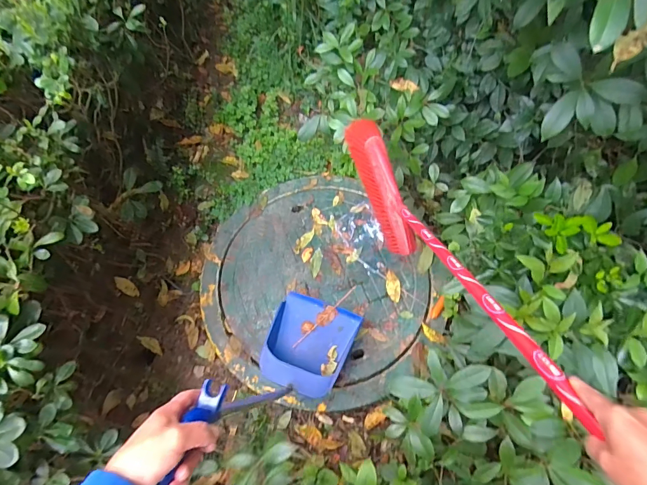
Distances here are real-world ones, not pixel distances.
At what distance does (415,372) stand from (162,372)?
82.3 centimetres

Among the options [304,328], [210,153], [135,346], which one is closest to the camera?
[304,328]

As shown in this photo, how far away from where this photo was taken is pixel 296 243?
1.430 meters

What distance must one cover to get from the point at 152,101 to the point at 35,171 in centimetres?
130.2

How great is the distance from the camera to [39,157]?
0.827 m

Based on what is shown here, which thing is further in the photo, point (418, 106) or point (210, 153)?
point (210, 153)

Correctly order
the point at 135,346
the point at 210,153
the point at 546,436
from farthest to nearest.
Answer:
the point at 210,153, the point at 135,346, the point at 546,436

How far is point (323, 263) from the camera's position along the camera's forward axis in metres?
1.386

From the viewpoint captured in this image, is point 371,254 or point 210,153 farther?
point 210,153

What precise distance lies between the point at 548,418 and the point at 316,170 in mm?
1201

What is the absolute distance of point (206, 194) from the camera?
163.4 centimetres

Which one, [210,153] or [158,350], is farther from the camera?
[210,153]

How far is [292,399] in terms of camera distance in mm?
1179

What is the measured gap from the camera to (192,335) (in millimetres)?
1320

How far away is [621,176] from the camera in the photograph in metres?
0.887

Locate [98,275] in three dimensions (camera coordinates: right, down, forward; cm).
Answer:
(-82.2, 12.2, 141.1)

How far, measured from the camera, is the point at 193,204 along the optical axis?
5.376ft

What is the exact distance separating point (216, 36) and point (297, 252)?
62.06 inches

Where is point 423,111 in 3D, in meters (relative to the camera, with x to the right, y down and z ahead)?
(0.322, -0.422, 1.245)

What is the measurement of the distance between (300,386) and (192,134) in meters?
1.313

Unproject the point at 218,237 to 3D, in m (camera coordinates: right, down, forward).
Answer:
(-0.402, -0.021, 1.478)

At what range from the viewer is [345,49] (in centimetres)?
141.5

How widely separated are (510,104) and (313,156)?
787 millimetres
